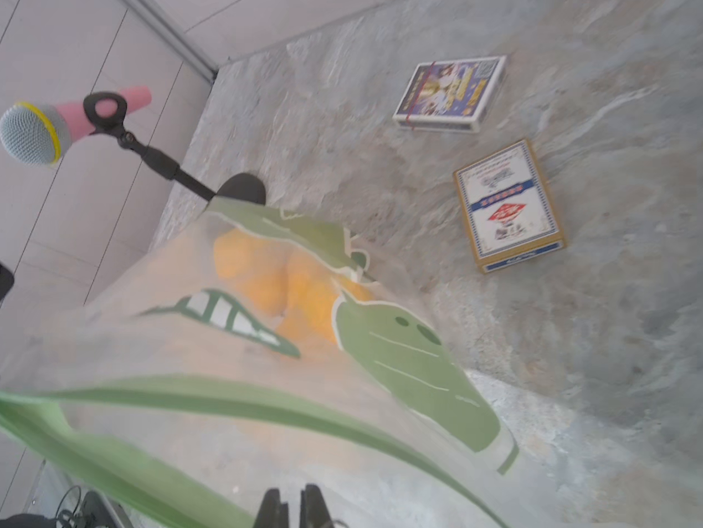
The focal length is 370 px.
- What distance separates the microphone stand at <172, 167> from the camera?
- It's 43.7 cm away.
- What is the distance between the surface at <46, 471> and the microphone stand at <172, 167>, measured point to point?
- Straight line: 59.9 cm.
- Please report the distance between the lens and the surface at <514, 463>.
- The surface at <514, 463> sits about 26.5 cm away.
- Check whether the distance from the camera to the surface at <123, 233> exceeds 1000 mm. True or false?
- false
